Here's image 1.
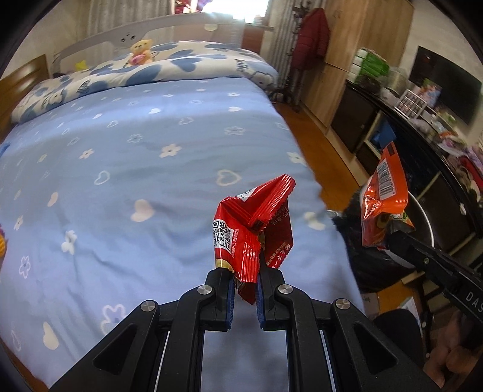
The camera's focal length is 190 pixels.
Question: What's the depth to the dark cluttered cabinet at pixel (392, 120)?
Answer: 0.820 metres

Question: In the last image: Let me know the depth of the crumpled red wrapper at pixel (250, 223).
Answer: 0.106 metres

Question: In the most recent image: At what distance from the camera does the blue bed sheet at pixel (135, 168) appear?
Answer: 0.294 metres

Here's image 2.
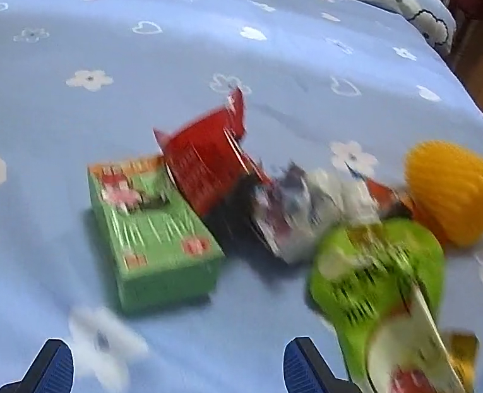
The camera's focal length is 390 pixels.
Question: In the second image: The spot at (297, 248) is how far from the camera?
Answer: 0.212 metres

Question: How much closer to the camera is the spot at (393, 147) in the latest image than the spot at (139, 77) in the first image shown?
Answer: 0.295 metres

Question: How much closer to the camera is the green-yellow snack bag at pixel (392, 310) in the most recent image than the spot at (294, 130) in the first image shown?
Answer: 1.388 metres

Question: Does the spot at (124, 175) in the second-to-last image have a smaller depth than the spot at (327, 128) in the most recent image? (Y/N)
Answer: Y

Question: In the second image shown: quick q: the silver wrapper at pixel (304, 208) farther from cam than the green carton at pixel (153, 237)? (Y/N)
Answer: Y

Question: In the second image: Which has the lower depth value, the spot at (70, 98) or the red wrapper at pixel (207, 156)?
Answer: The red wrapper at pixel (207, 156)

